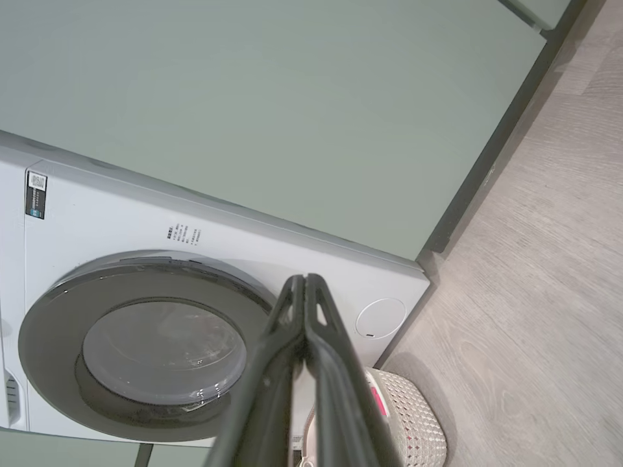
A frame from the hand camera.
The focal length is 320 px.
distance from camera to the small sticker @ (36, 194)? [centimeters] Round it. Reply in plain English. The estimated depth of the small sticker @ (36, 194) from the camera is 45 centimeters.
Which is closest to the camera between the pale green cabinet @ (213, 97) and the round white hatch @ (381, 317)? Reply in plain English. Measured from the camera, the closer of the pale green cabinet @ (213, 97) and the round white hatch @ (381, 317) is the pale green cabinet.
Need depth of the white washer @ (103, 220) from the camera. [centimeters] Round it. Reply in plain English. The white washer @ (103, 220) appears at a camera distance of 48 centimeters.
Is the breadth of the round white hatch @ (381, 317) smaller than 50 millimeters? nope
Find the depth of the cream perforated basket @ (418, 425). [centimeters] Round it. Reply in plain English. Relative to the camera, the cream perforated basket @ (418, 425) sits at a depth of 56 centimeters.
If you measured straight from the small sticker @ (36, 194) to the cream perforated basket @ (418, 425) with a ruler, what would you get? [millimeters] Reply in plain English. A string stretched from the small sticker @ (36, 194) to the cream perforated basket @ (418, 425) would measure 712 millimeters.
